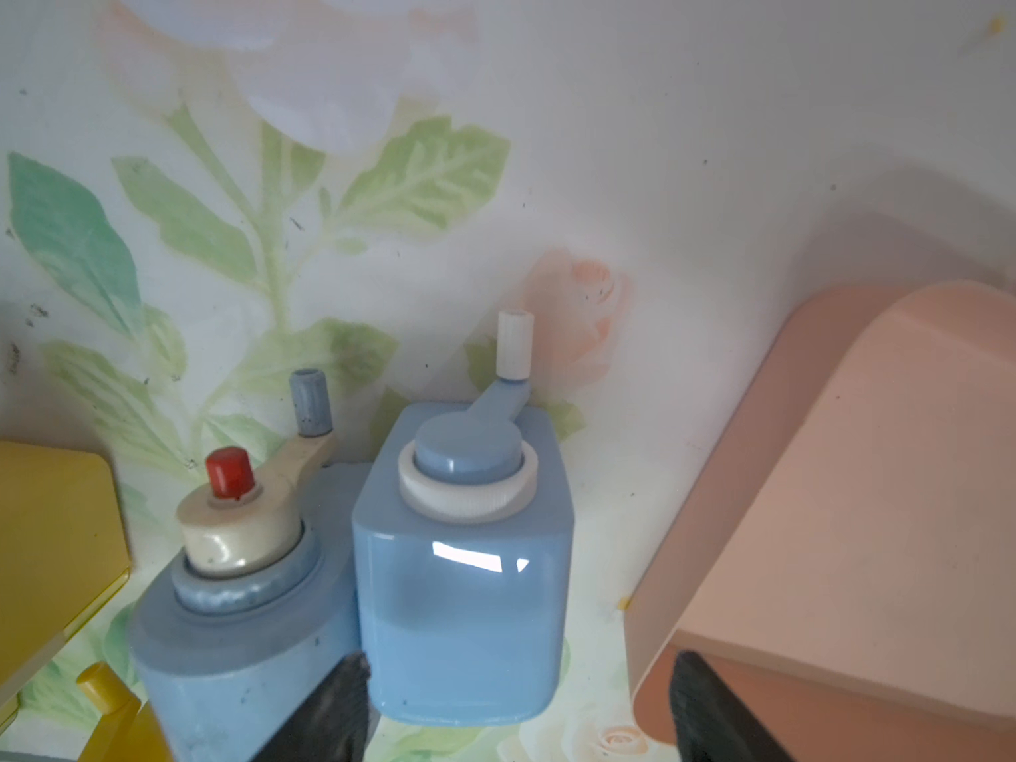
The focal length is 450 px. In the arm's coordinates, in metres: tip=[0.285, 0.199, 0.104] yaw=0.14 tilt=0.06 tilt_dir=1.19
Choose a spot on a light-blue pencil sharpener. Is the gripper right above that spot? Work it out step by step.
Light-blue pencil sharpener: at (463, 508)
Spot straight below the gripper: (522, 615)
Gap right in the image ≈ -0.014 m
Gap up in the image ≈ 0.024 m
Image right, in the arm's axes = (cos(yaw), sin(yaw)) = (cos(0.14), sin(0.14)) = (0.990, 0.140)
Image up, in the arm's axes = (-sin(yaw), cos(yaw)) = (-0.140, 0.990)
Move = gap right × image right + gap up × image up = -0.014 × (0.990, 0.140) + 0.024 × (-0.140, 0.990) = (-0.017, 0.022) m
New position = tip + move = (0.285, 0.199) + (-0.017, 0.022) = (0.268, 0.221) m
Distance to move = √((-0.017)² + 0.022²) = 0.028 m
Lined up (within 0.02 m)? 0.028 ≥ 0.02, so no
